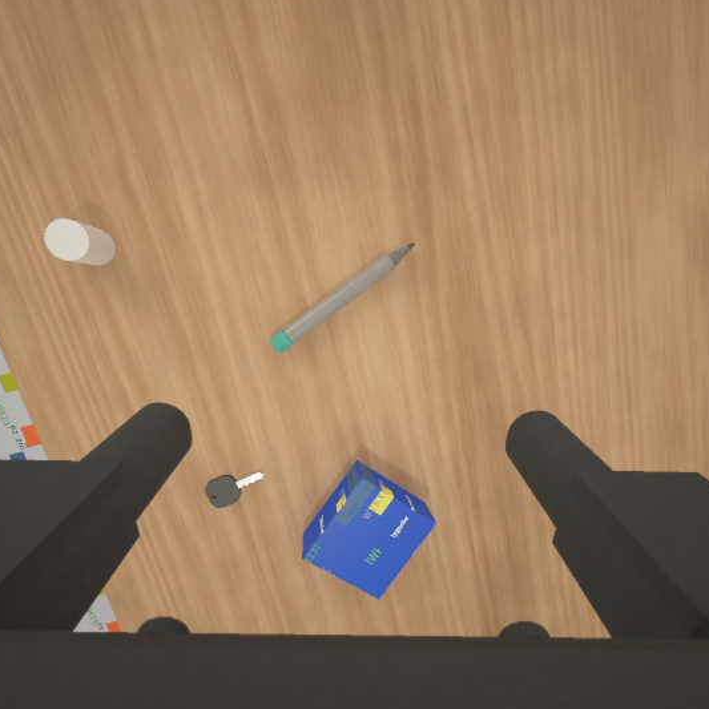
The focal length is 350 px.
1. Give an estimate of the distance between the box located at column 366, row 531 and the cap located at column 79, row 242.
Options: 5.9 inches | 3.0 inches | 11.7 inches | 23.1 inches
11.7 inches
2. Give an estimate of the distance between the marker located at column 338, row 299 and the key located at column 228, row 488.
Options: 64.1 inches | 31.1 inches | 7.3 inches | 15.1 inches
7.3 inches
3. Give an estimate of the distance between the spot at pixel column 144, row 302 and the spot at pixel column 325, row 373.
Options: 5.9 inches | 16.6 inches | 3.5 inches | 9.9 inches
5.9 inches
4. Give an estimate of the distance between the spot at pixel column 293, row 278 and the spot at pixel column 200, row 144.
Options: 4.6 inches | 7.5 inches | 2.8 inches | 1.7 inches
4.6 inches
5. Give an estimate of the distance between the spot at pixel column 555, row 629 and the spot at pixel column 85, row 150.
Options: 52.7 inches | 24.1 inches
24.1 inches
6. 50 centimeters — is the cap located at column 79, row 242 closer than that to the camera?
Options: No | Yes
Yes
